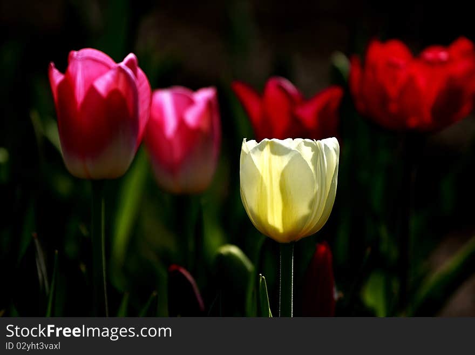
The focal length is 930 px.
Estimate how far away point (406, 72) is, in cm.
57.8
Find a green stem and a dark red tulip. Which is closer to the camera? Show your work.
Green stem: pixel (99, 250), depth ≈ 46.1 cm
Dark red tulip: pixel (290, 110), depth ≈ 57.0 cm
Compare the depths: 46.1 < 57.0
Closer: green stem
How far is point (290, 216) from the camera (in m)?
0.421
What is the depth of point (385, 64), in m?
0.583
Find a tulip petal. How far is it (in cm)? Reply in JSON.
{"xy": [110, 124], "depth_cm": 46.2}
